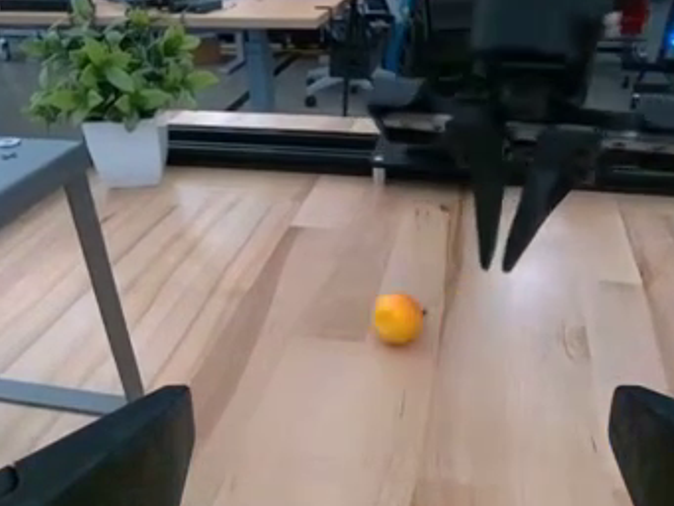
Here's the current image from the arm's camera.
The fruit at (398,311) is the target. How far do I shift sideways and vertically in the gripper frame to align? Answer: Move the gripper 1.9 centimetres to the right and 8.3 centimetres down.
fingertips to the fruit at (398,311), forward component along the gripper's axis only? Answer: Around 27.9 centimetres to go.
